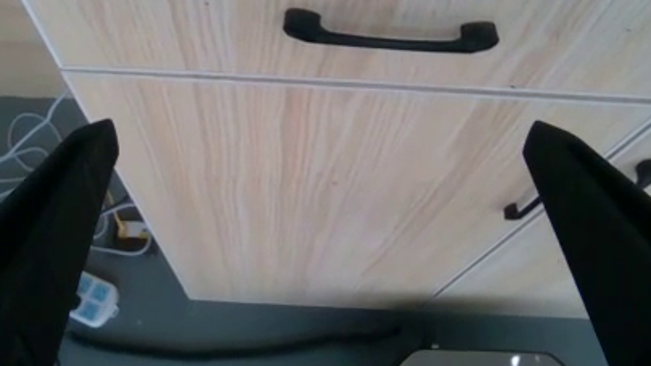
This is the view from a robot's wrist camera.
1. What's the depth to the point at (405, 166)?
491 millimeters
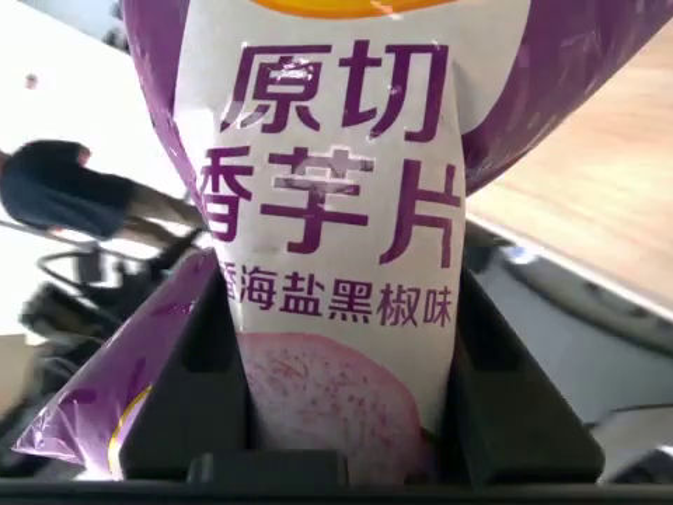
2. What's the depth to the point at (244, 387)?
74 millimeters
